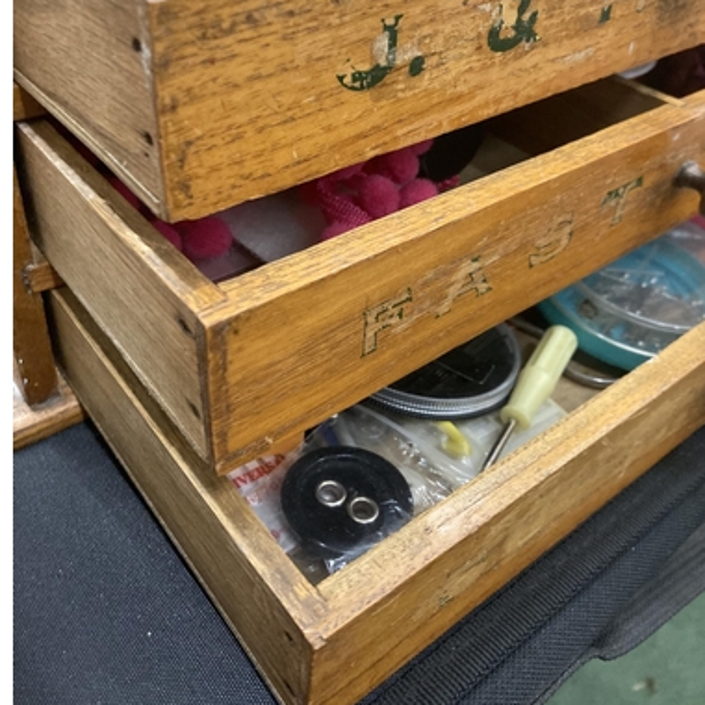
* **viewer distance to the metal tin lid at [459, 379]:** 60.9cm
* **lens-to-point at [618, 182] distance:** 53.2cm
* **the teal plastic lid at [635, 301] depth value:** 67.6cm
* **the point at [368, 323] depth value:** 46.6cm
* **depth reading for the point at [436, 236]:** 46.6cm
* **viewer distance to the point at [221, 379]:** 43.3cm
